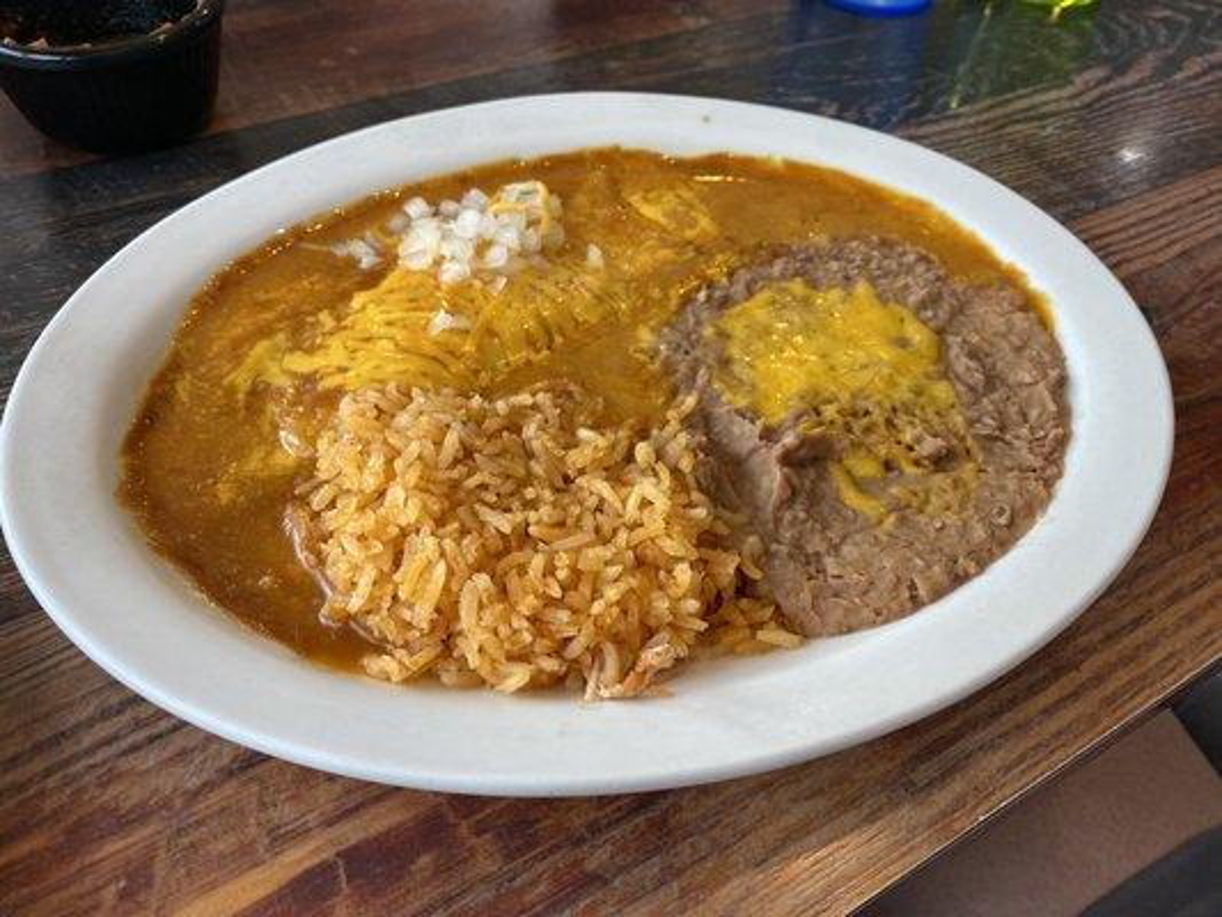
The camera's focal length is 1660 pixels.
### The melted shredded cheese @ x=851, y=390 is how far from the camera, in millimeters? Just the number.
428

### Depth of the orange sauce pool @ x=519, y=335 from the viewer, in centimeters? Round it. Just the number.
46

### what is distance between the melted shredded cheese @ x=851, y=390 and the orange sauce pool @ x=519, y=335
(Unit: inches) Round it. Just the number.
4

